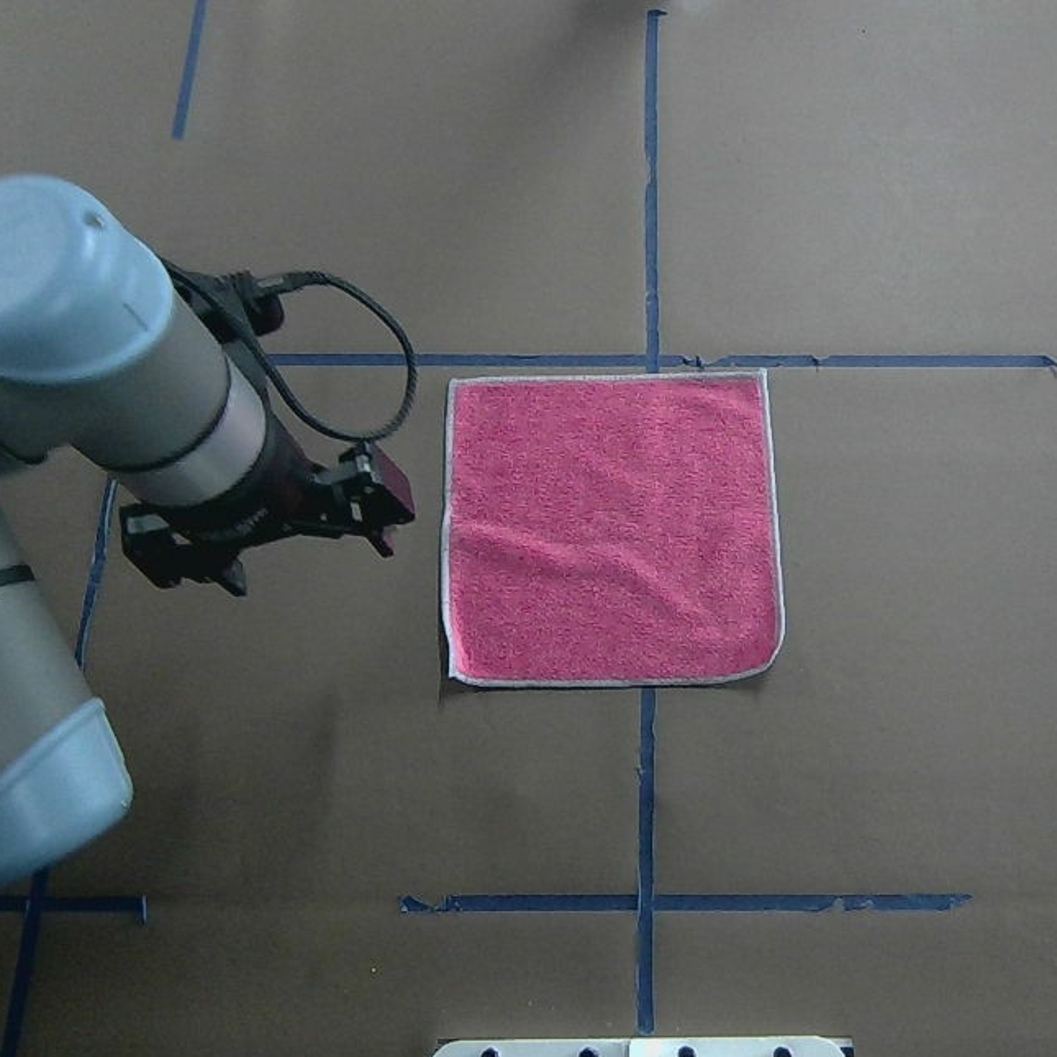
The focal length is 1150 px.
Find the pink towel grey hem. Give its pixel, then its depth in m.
(600, 530), 0.844 m
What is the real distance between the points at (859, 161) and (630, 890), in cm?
61.2
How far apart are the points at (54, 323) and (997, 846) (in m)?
0.639
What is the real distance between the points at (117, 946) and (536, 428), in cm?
44.6
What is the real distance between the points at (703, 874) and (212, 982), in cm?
32.3
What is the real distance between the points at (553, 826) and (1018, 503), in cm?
41.2
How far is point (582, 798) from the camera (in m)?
0.780
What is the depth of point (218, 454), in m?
0.521
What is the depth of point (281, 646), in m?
0.816
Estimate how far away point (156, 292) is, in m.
0.450
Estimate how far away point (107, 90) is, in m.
0.982
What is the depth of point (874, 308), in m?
0.915
